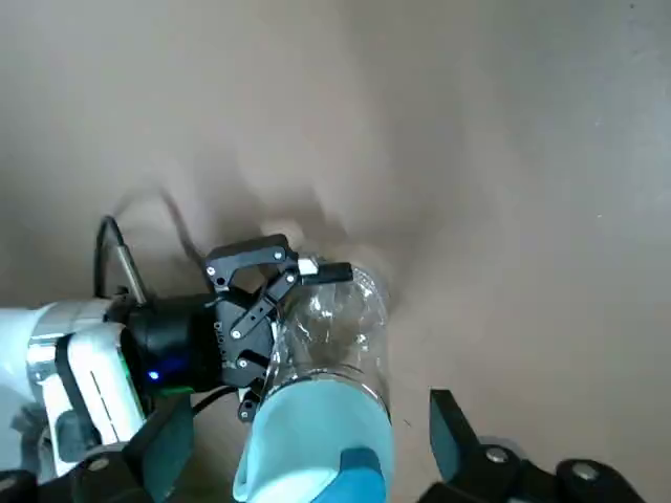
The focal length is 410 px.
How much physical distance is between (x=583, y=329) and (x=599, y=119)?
16.8cm

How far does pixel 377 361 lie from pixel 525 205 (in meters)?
0.18

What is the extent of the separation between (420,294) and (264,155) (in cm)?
16.8

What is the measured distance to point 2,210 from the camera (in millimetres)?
335

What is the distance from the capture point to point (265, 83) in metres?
0.30

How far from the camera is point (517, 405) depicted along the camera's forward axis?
359mm

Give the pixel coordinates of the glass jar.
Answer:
(342,324)

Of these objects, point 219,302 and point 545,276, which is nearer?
point 219,302

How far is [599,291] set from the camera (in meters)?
0.33

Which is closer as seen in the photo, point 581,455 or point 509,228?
point 509,228

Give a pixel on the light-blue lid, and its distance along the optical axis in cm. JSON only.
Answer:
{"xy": [315, 446], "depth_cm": 14.9}

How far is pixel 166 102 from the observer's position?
1.000 ft

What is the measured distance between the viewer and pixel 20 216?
33.5cm

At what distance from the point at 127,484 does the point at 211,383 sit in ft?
0.72

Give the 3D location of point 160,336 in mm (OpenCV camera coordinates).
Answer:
(-119, 57, 274)

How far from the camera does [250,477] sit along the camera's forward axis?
0.15 m

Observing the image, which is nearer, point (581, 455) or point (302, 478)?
point (302, 478)

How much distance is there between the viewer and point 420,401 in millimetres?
363

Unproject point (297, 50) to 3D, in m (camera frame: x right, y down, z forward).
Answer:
(-0.028, -0.146, 0.290)
